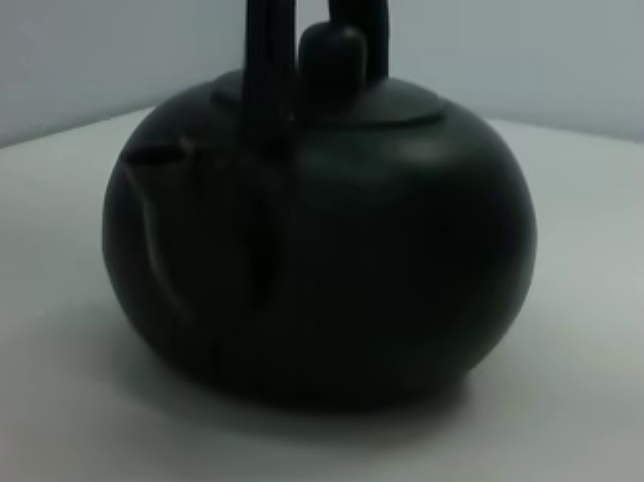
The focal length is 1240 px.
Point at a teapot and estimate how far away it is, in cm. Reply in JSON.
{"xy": [319, 229], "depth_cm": 33.0}
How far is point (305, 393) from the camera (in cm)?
35.2
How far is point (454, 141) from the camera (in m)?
0.355
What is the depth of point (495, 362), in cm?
41.0
